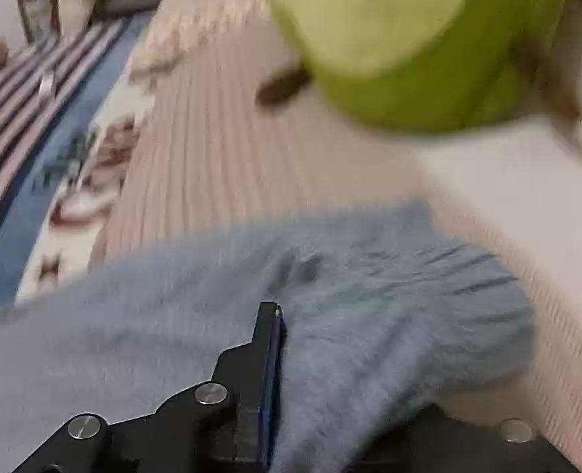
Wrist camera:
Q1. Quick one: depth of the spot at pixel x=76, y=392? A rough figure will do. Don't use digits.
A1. Nineteen centimetres.

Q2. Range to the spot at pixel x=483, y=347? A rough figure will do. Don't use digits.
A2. Ten centimetres.

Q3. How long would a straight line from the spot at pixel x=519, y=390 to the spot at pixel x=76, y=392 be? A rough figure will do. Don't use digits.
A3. Twenty-one centimetres.

